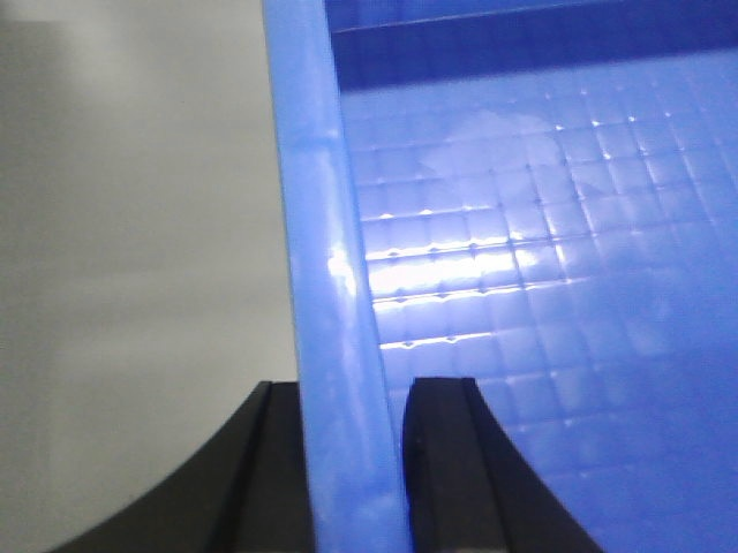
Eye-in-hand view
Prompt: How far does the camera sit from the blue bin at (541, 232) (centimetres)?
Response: Looks like 28.2 centimetres.

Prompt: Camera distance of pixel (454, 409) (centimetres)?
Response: About 9.6 centimetres from the camera.

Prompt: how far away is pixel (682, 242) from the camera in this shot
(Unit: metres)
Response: It's 0.283 metres away.

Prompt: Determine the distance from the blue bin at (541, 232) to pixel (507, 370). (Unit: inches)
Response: About 2.9 inches.

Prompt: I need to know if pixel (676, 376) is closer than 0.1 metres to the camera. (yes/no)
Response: No.

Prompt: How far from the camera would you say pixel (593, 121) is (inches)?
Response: Estimated at 12.0 inches.

